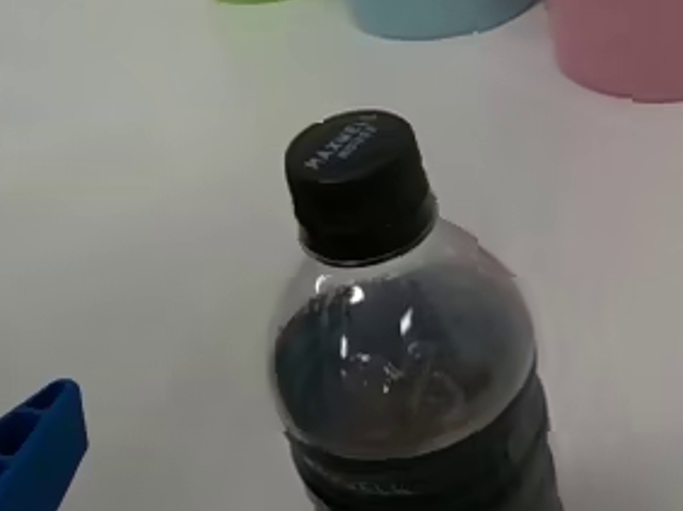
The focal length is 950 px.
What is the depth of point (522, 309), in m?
0.237
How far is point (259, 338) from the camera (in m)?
0.434
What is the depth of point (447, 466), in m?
0.220
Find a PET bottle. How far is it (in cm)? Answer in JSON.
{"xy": [423, 439], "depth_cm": 21.5}
